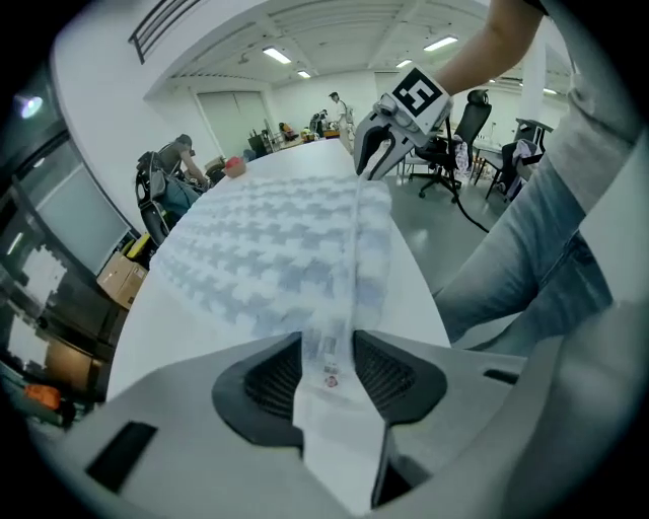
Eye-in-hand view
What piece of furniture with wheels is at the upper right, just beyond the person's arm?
A black office chair
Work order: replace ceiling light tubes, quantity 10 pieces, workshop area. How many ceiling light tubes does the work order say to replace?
10 pieces
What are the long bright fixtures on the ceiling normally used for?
Lighting the room
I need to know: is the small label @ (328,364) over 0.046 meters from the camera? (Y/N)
Y
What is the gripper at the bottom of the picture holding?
It is holding the end of a translucent plastic sheet or bag between its black fingers.
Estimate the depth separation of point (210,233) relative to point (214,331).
0.136 meters
